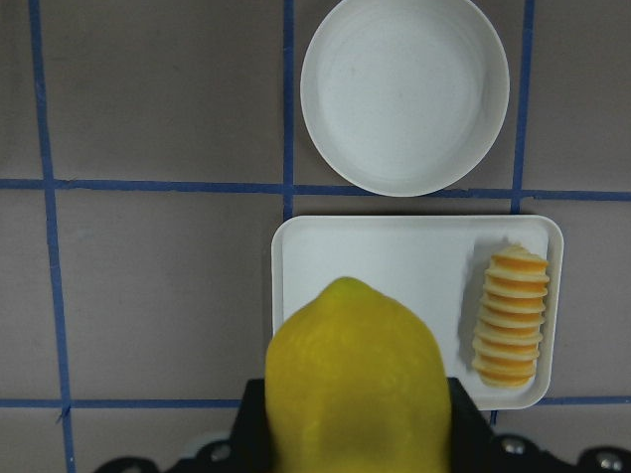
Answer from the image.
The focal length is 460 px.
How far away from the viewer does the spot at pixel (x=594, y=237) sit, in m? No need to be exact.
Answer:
I'd estimate 0.49 metres.
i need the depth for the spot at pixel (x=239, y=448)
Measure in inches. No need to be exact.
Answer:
The spot at pixel (x=239, y=448) sits about 4 inches away.
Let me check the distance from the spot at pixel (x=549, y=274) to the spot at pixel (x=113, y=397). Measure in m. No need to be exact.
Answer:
Close to 0.49 metres.
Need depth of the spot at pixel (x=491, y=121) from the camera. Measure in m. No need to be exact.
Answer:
It's about 0.45 metres away.
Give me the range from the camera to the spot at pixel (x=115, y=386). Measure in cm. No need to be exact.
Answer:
The camera is 50 centimetres from the spot at pixel (x=115, y=386).
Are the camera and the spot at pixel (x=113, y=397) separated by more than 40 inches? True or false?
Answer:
false
